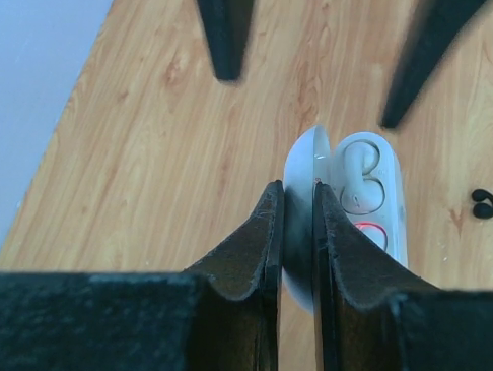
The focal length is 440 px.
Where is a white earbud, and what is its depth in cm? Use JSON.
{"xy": [361, 200], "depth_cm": 15.0}
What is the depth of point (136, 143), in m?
0.522
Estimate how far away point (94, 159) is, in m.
0.530
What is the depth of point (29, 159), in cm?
54.0
